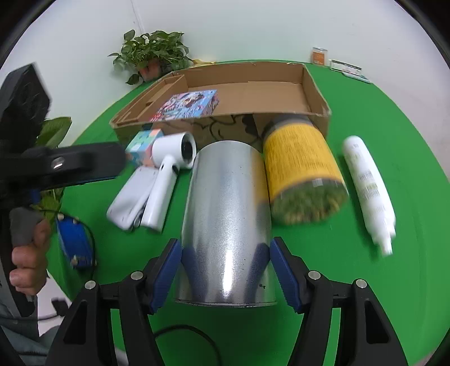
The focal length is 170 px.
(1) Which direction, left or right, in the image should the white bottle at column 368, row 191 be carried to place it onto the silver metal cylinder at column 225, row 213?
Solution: left
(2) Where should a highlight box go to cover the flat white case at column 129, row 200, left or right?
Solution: left
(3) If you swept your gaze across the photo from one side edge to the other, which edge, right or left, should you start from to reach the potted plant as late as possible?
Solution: right
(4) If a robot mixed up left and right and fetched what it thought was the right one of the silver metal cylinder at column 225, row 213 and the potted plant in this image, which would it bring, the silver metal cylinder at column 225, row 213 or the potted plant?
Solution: the potted plant
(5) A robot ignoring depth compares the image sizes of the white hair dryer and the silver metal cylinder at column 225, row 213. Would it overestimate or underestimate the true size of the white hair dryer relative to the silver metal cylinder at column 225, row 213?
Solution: underestimate
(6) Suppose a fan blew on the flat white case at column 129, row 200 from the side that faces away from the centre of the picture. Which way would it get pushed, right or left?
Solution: right
